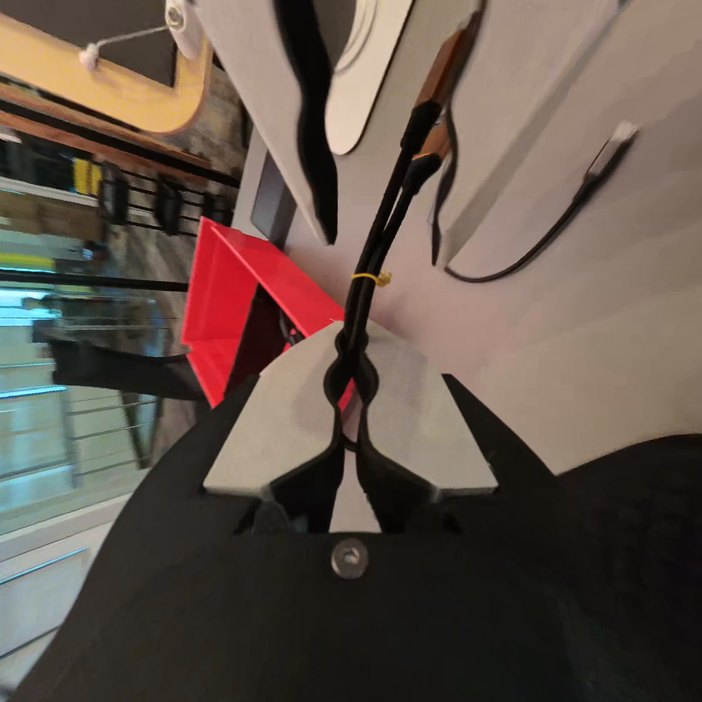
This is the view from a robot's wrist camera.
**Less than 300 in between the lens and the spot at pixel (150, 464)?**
Yes

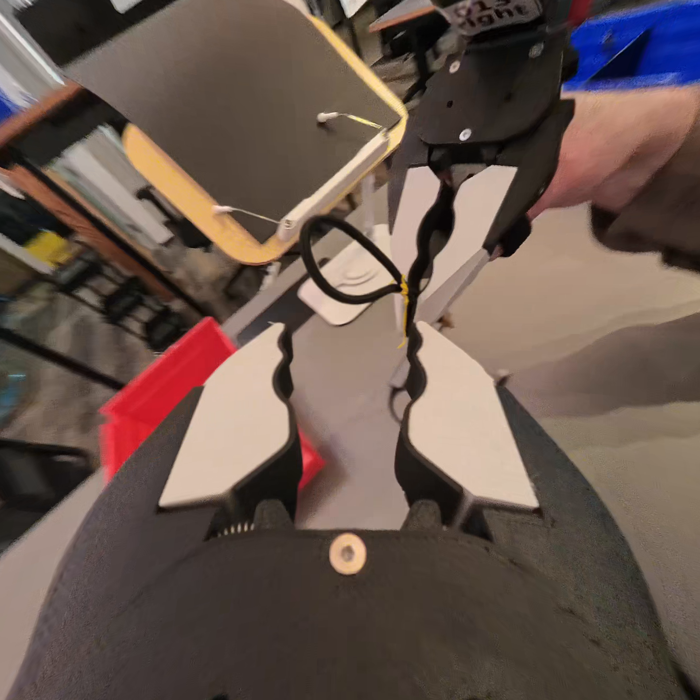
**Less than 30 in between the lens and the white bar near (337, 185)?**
Yes

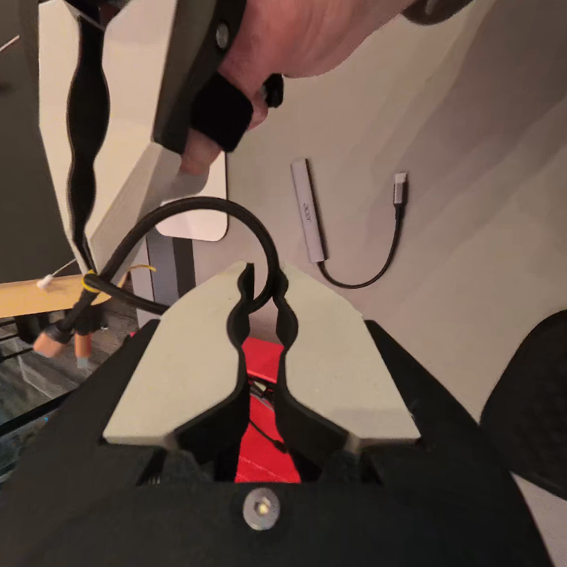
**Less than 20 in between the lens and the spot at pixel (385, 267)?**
Yes

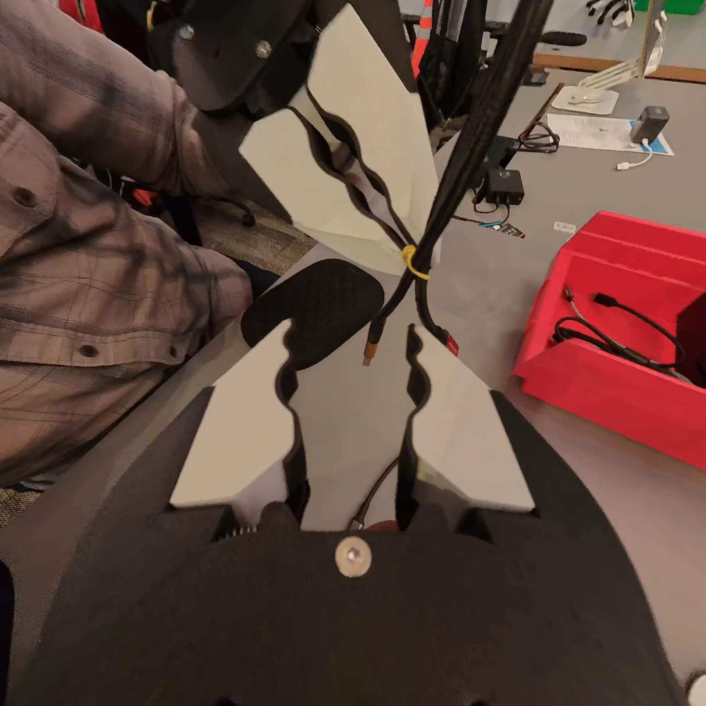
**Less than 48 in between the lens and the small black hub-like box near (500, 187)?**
Yes

